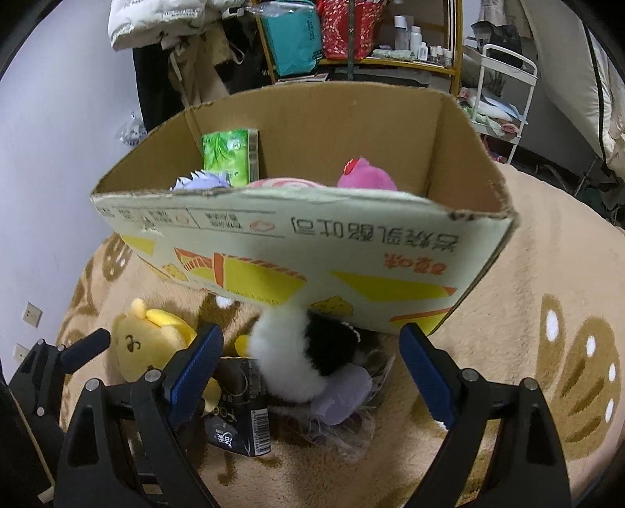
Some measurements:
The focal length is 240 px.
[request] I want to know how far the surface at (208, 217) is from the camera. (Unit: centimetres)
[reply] 9.0 cm.
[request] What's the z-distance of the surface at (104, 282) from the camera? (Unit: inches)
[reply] 9.4 in.
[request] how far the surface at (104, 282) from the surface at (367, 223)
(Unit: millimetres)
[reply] 348 mm.
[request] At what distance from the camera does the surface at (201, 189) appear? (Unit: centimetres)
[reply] 7.8 cm.
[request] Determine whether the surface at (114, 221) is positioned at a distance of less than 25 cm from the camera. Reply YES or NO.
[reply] YES.
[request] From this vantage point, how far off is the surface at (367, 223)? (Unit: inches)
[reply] 2.8 in.
